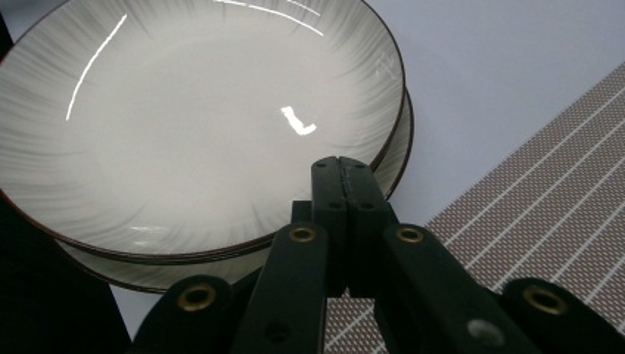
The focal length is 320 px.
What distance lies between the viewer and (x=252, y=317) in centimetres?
4.9

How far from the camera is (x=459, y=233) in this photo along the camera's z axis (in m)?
0.148

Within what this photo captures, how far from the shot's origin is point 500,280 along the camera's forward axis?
0.136m

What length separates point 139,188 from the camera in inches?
6.53

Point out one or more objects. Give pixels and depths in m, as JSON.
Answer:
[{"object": "top plate", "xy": [192, 126], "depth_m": 0.188}]

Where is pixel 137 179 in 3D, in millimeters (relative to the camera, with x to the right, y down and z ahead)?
(-92, 1, 169)

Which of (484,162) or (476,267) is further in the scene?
(484,162)

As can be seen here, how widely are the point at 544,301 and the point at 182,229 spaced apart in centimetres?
13.5

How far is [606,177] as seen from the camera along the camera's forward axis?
0.161 metres

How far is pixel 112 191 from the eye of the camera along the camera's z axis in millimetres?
164

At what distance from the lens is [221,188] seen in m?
0.165

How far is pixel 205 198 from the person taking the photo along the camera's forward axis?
0.532 ft

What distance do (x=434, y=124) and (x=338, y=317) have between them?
0.396 ft

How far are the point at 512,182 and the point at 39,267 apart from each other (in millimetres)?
297

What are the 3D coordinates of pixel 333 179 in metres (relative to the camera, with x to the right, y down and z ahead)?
(0.006, 0.001, 0.095)

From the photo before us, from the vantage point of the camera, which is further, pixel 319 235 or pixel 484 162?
pixel 484 162

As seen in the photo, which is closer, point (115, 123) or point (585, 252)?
point (585, 252)
